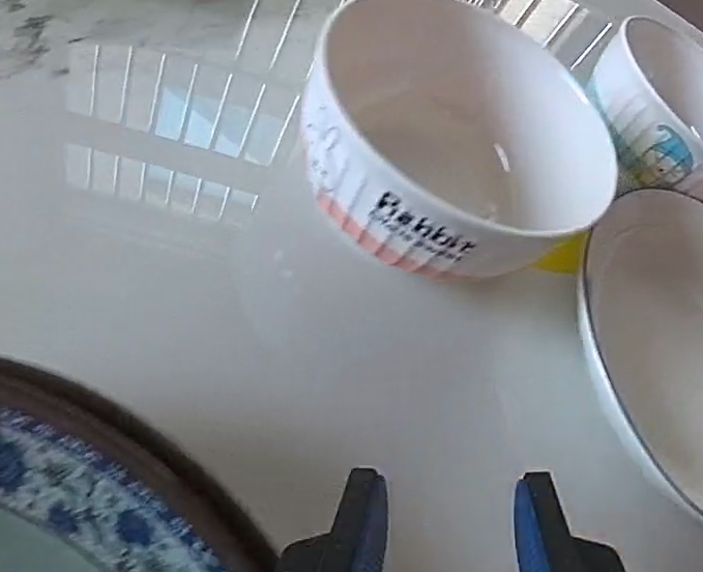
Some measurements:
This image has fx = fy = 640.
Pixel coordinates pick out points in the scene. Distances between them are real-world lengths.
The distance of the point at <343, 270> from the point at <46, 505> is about 130 mm.
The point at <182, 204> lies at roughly 218 mm from the camera.
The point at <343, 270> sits 228 mm from the camera.
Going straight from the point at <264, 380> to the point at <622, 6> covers 442 mm.
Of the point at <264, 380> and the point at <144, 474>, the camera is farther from the point at <264, 380>.
